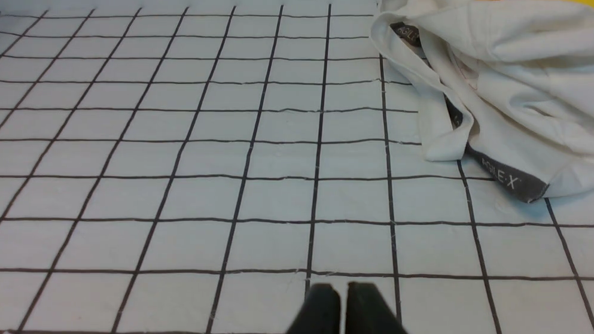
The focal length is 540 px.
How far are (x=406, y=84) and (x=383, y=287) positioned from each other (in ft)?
0.66

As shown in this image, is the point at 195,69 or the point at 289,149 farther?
the point at 195,69

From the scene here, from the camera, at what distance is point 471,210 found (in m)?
0.32

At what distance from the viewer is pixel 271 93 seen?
425 millimetres

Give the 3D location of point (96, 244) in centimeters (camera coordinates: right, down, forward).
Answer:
(-11.2, 4.4, 31.0)

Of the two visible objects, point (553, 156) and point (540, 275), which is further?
point (553, 156)

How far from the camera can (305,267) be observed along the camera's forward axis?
290 millimetres

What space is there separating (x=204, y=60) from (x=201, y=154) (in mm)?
129

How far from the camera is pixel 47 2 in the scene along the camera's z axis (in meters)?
0.55

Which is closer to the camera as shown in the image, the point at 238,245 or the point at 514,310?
the point at 514,310

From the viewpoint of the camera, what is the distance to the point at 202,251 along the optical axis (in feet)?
0.99

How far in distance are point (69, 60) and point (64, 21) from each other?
0.268 feet

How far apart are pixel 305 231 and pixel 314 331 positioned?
22.0 centimetres

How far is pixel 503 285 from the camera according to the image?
274mm

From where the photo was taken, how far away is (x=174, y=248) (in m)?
0.30

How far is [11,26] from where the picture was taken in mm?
527

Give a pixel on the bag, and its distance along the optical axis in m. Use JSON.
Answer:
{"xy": [544, 97], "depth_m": 0.336}

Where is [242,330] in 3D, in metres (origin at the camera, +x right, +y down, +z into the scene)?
(-0.026, 0.079, 0.261)
